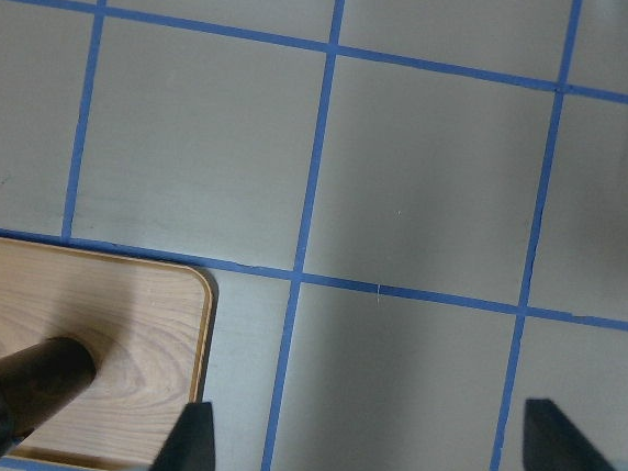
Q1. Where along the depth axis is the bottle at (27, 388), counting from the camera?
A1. 42.3 centimetres

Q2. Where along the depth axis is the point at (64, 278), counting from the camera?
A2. 53.4 centimetres

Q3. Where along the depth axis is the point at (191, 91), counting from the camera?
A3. 52.9 centimetres

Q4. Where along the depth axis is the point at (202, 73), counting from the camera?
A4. 52.9 centimetres

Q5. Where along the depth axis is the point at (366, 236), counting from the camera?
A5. 53.4 centimetres

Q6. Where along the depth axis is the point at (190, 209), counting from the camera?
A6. 53.3 centimetres

